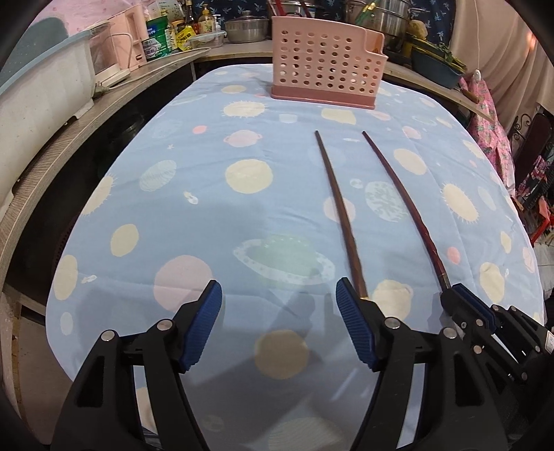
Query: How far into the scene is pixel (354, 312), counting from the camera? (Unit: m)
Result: 0.089 metres
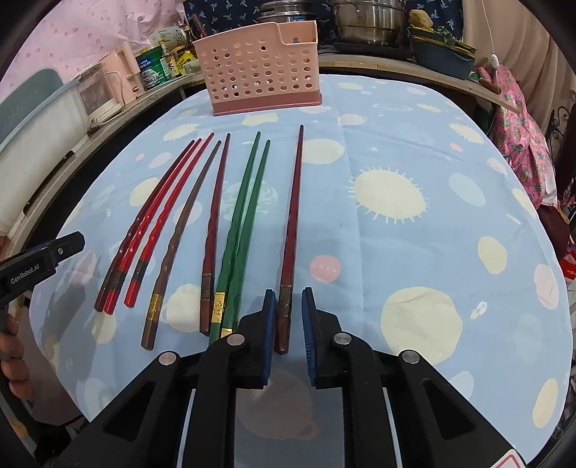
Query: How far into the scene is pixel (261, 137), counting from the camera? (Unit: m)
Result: 0.243 metres
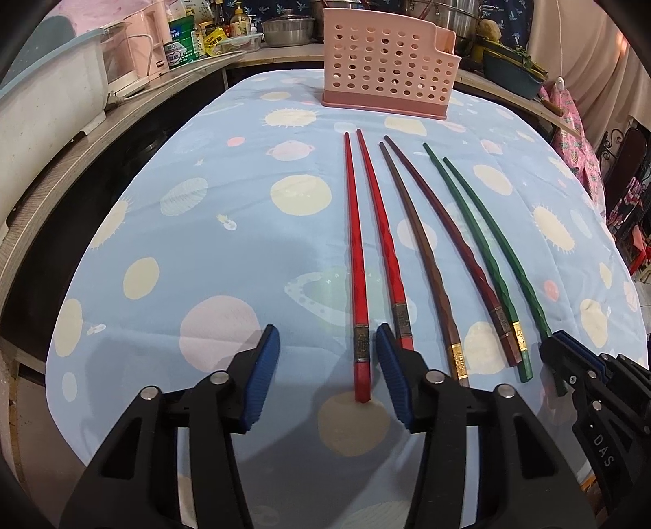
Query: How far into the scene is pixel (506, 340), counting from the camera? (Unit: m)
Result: 0.119 metres
